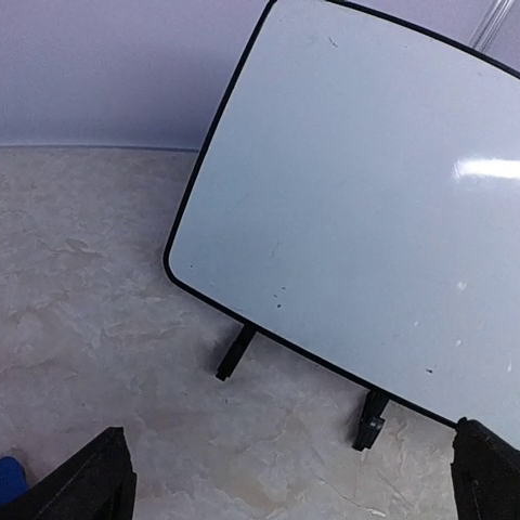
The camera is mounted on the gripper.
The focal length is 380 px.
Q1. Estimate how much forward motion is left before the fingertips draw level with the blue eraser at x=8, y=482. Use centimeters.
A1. roughly 3.5cm

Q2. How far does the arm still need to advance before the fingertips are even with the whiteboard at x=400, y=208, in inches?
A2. roughly 8.5in

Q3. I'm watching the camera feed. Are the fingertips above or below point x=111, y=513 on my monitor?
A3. above

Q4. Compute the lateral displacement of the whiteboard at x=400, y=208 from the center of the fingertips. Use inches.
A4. right by 3.5in

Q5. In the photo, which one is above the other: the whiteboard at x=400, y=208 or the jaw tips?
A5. the whiteboard at x=400, y=208

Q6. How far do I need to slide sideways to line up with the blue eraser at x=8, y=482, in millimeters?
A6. left by 193mm

